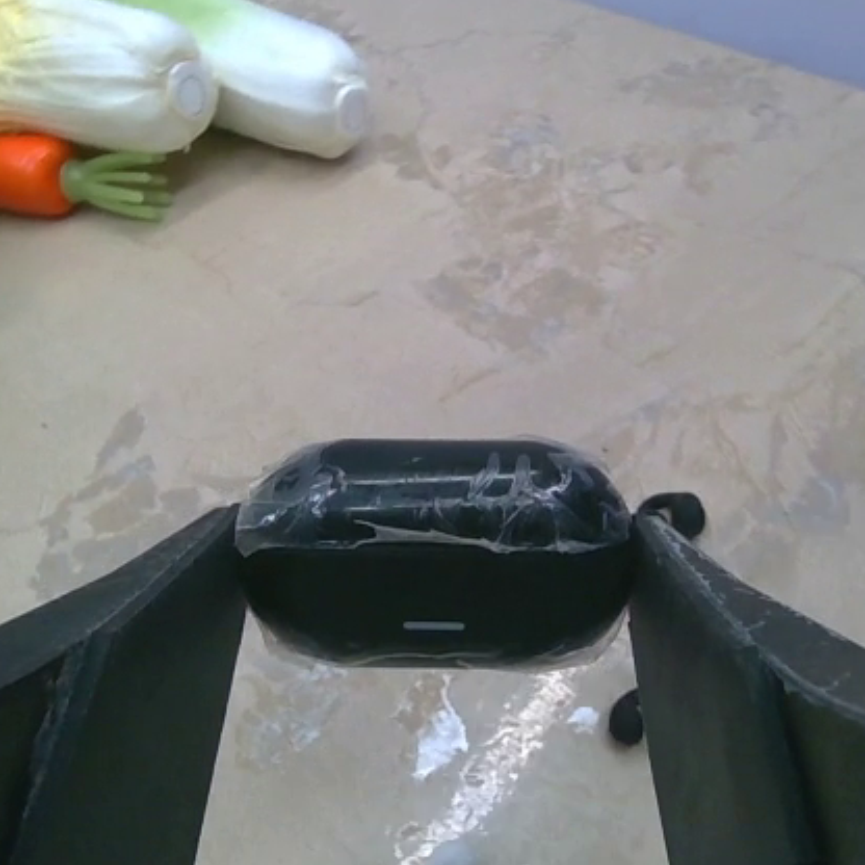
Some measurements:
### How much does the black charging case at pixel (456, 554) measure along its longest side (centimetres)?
It comes to about 6.3 centimetres.

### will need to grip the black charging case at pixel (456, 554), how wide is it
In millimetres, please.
37 millimetres wide.

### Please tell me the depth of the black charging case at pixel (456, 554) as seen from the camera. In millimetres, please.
Around 127 millimetres.

